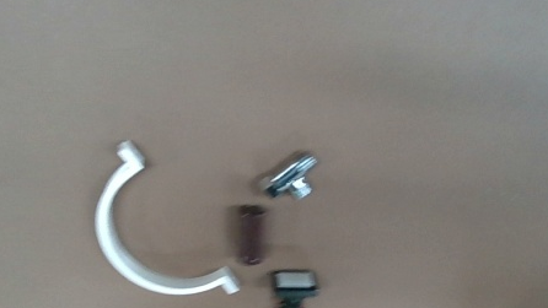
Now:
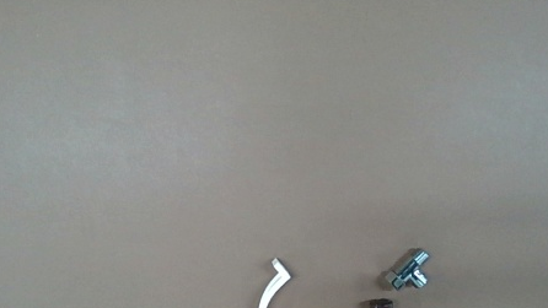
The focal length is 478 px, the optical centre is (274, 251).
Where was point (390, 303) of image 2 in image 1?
[263, 212]
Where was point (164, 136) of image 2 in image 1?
out of view
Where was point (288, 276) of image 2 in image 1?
[141, 165]
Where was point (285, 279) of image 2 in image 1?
[138, 168]
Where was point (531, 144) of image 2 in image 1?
[463, 41]
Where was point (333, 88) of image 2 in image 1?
out of view
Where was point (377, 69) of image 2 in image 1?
out of view
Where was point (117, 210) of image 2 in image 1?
out of view
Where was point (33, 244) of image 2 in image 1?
out of view
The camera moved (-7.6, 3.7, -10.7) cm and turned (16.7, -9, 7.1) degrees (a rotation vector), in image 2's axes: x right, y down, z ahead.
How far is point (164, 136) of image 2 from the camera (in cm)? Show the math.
Match in image 1: out of view, so can't triangulate
Estimated depth ≈ 58.2 cm
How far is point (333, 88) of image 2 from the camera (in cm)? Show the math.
Match in image 1: out of view, so can't triangulate
Estimated depth ≈ 57.3 cm
